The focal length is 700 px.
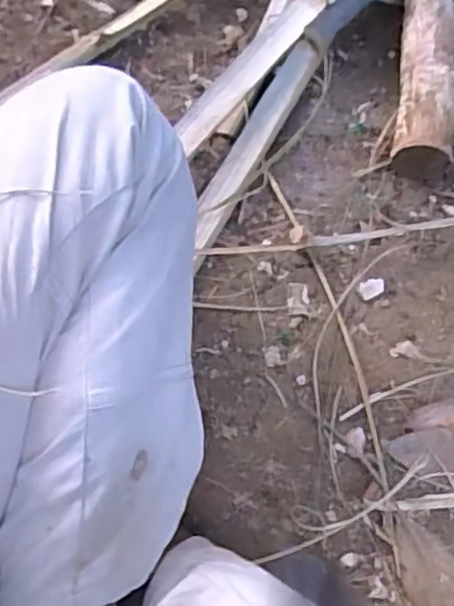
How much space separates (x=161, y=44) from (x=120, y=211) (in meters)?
0.43

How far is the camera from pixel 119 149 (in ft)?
1.42

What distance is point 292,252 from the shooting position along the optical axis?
0.70 m

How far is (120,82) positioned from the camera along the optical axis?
45.7 cm

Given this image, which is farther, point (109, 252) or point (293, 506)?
point (293, 506)

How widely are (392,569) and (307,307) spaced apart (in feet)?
0.83

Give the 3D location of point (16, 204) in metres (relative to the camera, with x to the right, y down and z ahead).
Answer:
(-0.122, -0.056, 0.419)

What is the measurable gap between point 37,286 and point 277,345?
0.29 meters

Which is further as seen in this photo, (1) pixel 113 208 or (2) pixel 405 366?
(2) pixel 405 366

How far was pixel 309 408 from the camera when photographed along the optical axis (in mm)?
636

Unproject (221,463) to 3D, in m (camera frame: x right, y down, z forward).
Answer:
(-0.004, 0.144, 0.615)

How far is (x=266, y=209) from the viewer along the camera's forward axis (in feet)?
2.38

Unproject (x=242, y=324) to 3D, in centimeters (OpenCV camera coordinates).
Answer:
(1.5, 2.2, 67.3)

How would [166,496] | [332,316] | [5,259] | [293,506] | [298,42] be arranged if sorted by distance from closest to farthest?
[5,259], [166,496], [293,506], [332,316], [298,42]

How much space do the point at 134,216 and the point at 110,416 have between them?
0.410 feet

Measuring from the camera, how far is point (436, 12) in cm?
75.5

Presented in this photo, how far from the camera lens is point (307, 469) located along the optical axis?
0.61 m

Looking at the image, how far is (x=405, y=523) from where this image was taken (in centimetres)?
58.7

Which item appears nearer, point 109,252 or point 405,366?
point 109,252

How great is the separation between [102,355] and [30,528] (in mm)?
117

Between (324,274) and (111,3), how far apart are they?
1.319 ft

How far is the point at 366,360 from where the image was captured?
655mm

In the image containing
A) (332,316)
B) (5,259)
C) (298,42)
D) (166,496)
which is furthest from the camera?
(298,42)
